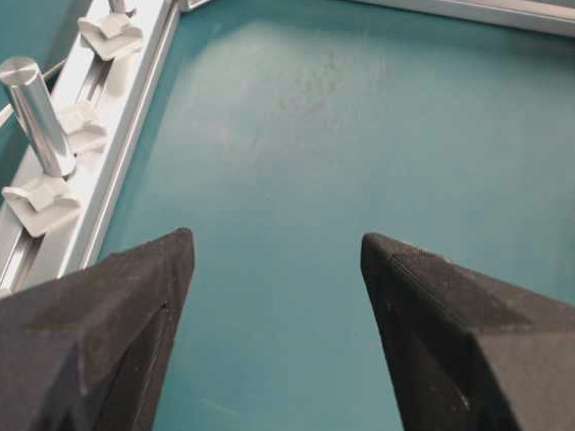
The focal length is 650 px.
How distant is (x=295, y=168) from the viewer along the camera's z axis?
27.2 centimetres

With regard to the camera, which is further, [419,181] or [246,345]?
[419,181]

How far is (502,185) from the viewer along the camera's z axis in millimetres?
276

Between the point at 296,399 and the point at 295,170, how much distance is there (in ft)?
0.311

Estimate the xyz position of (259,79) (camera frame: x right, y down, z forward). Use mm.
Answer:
(-13, -61, 293)

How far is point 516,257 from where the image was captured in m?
0.260

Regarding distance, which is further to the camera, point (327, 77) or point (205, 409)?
point (327, 77)

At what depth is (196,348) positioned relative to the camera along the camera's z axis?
0.232 metres

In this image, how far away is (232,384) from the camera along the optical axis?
227mm

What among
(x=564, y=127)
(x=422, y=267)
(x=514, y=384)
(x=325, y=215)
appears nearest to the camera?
(x=514, y=384)

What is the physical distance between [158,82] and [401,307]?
0.627ft

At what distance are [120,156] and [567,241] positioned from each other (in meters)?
0.182

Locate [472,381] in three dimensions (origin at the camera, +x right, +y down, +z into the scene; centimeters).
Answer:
(2.7, 2.4, 9.6)

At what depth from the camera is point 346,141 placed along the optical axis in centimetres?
28.0

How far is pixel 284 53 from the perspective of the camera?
0.990ft

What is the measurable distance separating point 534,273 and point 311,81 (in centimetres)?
12.6

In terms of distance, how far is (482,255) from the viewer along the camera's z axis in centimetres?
25.9

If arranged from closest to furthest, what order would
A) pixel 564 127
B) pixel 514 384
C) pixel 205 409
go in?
1. pixel 514 384
2. pixel 205 409
3. pixel 564 127

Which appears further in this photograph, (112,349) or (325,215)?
(325,215)

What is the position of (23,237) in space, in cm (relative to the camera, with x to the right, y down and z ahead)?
(-8.9, 0.8, 21.6)

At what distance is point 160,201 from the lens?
0.852 feet

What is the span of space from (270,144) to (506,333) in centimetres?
19.3

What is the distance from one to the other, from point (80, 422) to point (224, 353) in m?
0.143
